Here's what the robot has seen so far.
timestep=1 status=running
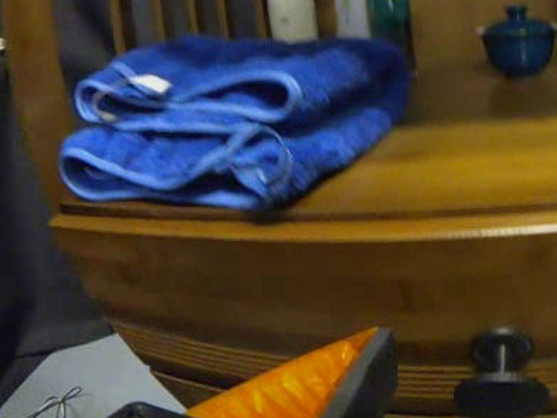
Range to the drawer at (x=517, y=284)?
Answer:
It's 15.1 cm away.
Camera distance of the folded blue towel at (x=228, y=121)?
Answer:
21.3 cm or so.
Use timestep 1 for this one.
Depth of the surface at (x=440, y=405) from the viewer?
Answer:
The depth is 20.1 cm.
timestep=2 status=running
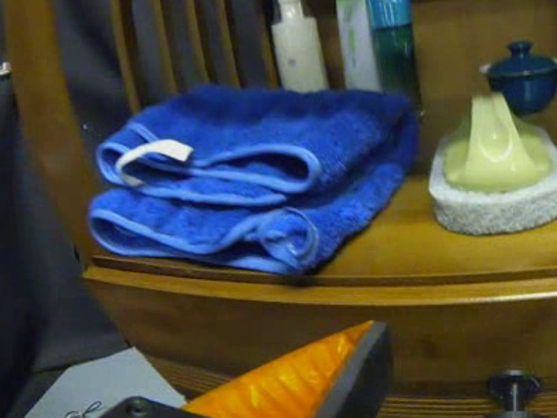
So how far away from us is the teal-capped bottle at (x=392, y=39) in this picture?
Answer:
I'd estimate 37.3 cm.
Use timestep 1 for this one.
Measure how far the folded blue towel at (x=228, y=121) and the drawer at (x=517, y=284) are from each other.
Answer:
About 14.7 cm.
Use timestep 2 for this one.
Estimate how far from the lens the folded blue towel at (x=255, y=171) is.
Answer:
Estimated at 24.6 cm.
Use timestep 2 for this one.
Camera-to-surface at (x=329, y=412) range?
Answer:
Its depth is about 9.9 cm.
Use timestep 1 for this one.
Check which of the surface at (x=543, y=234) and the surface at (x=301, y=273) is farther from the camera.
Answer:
The surface at (x=301, y=273) is the farther one.
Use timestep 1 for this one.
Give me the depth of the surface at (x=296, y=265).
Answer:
Roughly 19.1 cm.
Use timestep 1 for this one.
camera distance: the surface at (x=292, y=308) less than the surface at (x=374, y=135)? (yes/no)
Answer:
yes
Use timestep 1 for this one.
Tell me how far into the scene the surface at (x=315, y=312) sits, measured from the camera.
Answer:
It's about 20.2 cm away.
